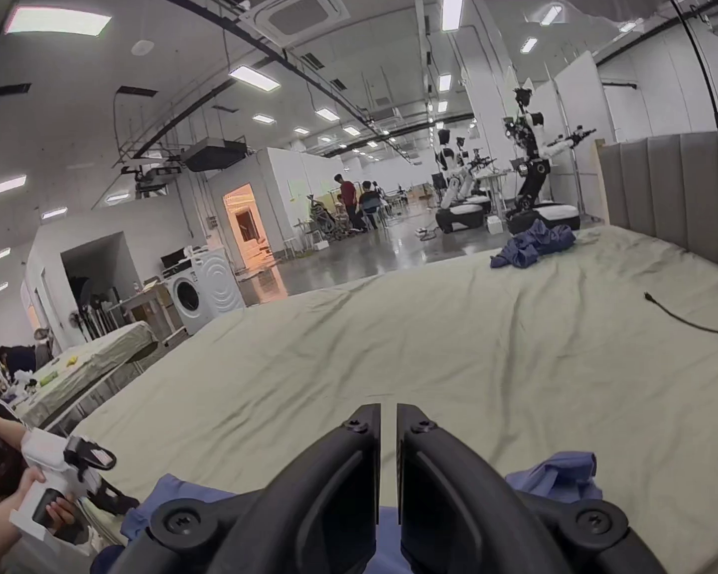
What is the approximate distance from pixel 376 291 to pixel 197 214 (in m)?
8.349

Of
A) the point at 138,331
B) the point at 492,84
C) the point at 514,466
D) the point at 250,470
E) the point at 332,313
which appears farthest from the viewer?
the point at 492,84

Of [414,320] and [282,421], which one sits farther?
[414,320]

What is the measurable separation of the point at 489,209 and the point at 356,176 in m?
4.672

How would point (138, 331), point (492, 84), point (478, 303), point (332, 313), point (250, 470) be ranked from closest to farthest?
1. point (250, 470)
2. point (478, 303)
3. point (332, 313)
4. point (138, 331)
5. point (492, 84)

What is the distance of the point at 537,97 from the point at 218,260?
4751 mm

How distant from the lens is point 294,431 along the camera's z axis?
1.369 ft

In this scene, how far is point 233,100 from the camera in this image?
6464 millimetres

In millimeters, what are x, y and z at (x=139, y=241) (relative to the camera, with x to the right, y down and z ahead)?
(-5777, -1186, 5981)

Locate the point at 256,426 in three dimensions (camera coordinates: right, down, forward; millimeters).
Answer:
(-189, 248, 451)

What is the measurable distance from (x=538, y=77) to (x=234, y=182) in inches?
370.95

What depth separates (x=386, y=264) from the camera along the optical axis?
358.9cm

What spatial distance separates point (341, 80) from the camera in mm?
7060

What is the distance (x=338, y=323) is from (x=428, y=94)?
867.4 centimetres

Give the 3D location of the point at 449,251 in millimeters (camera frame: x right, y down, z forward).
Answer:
(1057, -419, 3189)

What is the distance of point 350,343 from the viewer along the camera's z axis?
66.8 centimetres

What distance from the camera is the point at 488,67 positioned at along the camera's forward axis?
464.2cm

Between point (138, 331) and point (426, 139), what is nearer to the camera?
point (138, 331)

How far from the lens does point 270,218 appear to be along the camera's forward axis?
7.713 metres

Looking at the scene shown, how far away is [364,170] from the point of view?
25.789 feet

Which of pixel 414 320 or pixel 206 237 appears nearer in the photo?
pixel 414 320

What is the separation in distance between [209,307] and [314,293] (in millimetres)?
2123

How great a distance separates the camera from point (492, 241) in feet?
9.940
